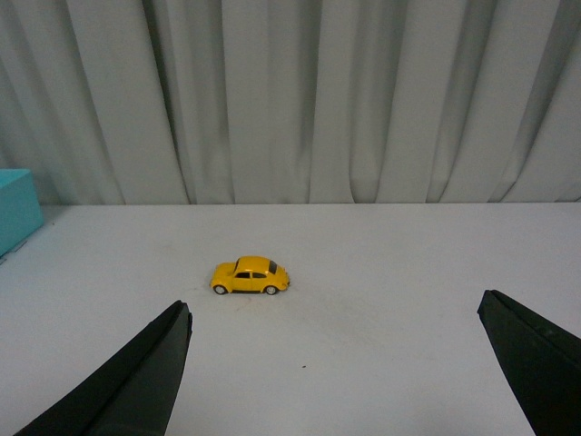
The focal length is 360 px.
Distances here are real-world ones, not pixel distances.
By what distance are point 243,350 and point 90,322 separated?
205mm

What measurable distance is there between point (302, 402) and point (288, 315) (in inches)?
4.67

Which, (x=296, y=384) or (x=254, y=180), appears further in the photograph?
(x=254, y=180)

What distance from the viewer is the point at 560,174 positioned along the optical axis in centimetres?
62.8

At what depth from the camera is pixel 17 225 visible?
0.592 meters

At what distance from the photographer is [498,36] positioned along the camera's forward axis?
512mm

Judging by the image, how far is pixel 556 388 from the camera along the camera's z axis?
2.95 inches

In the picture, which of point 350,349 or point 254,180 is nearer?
point 350,349

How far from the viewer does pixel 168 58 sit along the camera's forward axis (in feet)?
1.805

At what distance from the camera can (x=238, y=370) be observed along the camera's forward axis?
0.387m

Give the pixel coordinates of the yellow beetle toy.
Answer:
(251,278)

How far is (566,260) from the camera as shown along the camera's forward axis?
55.4 centimetres

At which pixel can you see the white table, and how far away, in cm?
(381, 364), 39.0 cm

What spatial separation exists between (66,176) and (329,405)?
1.953 ft

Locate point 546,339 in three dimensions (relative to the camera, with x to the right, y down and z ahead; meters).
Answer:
(0.055, 0.025, 0.077)

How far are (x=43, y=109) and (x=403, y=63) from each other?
1.883ft

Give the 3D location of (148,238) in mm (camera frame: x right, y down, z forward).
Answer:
(-246, 28, 622)

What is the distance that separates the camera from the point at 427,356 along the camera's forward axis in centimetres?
39.9

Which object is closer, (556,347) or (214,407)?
(556,347)
